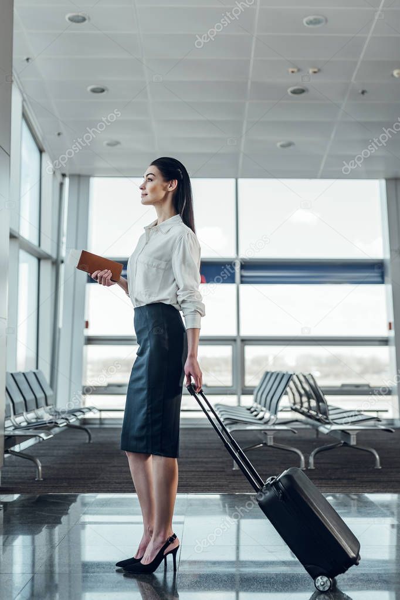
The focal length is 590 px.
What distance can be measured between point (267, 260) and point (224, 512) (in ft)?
20.6

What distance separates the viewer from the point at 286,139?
24.6ft

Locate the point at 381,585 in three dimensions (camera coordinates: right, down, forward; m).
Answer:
(0.62, 0.97, 2.00)

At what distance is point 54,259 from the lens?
868 cm

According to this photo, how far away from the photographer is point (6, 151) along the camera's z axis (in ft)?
10.9

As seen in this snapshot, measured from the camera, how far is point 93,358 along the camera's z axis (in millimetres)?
8852

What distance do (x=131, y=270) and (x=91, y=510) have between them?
152 cm

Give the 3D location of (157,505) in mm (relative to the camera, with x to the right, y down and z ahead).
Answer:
(-150, 722, 2074)

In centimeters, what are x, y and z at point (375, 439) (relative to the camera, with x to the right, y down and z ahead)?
(207, 165, 696)

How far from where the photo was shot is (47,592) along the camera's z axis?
1927 millimetres

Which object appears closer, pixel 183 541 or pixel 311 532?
pixel 311 532

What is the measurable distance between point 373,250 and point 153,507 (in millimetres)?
7661

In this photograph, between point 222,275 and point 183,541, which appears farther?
point 222,275

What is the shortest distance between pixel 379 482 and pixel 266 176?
19.4ft

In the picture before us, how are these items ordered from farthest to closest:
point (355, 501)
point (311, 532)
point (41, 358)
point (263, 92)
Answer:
1. point (41, 358)
2. point (263, 92)
3. point (355, 501)
4. point (311, 532)

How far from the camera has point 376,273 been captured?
29.7ft

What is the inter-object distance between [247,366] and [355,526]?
623 cm

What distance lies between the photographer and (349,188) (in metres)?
9.14

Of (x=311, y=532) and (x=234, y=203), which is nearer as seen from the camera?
(x=311, y=532)

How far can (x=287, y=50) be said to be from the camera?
5520 mm

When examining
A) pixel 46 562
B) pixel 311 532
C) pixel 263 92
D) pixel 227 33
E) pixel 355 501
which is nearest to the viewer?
pixel 311 532

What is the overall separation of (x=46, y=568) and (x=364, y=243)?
307 inches

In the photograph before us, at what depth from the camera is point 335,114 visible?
266 inches
